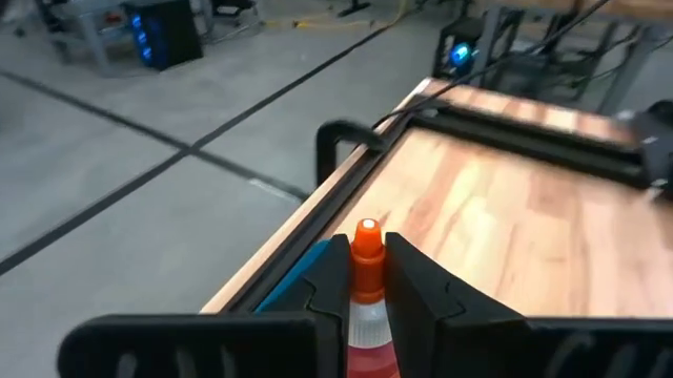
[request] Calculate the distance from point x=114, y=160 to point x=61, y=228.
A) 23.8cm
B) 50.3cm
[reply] B
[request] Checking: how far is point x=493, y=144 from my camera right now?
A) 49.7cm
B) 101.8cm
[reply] A
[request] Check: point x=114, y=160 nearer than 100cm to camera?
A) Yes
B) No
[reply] B
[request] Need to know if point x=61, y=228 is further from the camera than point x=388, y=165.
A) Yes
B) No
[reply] A
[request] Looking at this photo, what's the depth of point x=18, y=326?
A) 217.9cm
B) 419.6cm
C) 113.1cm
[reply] C
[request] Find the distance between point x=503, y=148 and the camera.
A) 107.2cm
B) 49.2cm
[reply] B
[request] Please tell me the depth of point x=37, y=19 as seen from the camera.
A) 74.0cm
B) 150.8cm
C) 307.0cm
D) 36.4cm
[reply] C
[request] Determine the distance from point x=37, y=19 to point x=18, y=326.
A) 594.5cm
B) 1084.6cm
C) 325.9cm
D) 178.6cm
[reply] C
